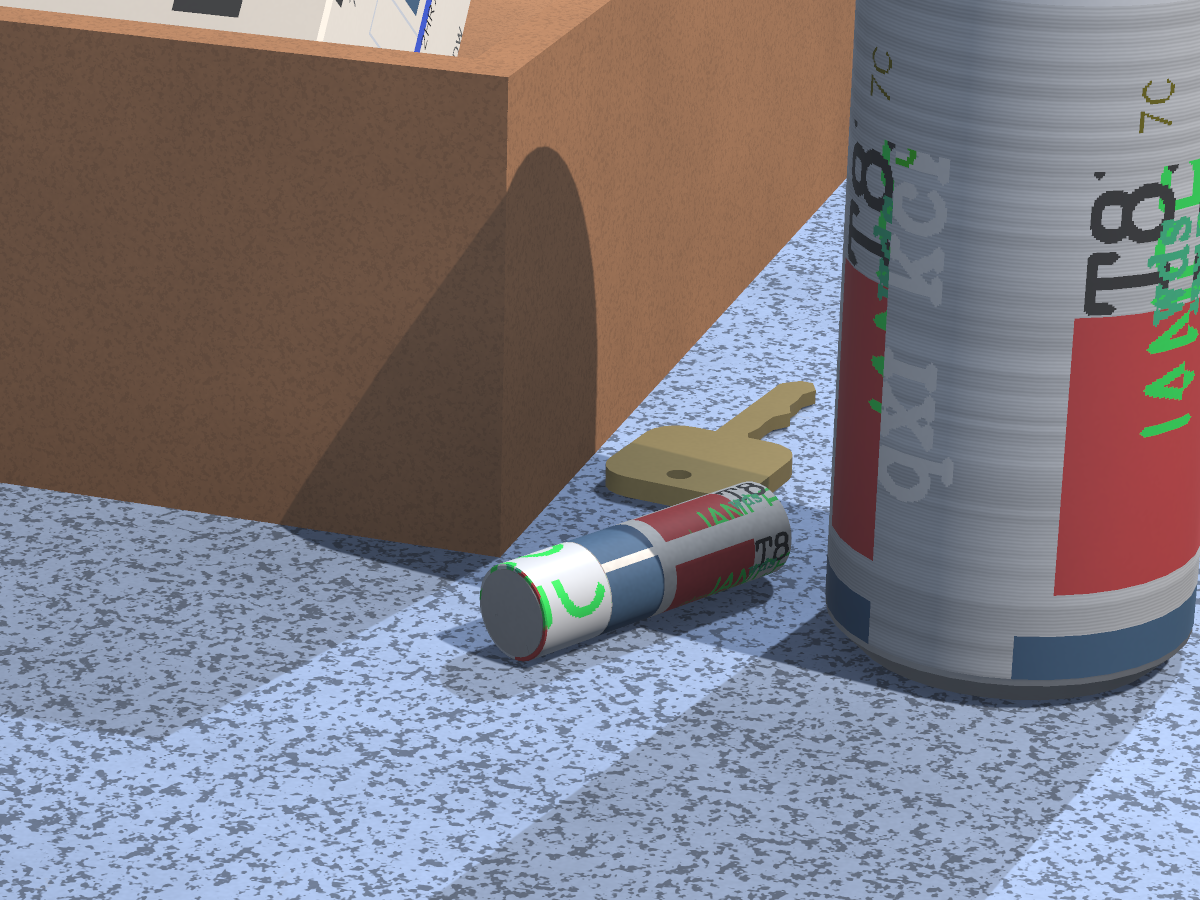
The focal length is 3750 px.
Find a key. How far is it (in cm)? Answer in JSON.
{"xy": [710, 454], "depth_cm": 59.9}
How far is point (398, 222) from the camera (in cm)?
55.3
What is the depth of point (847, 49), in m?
0.74
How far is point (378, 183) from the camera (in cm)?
55.1
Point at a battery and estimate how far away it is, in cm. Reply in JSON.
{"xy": [634, 570], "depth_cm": 53.5}
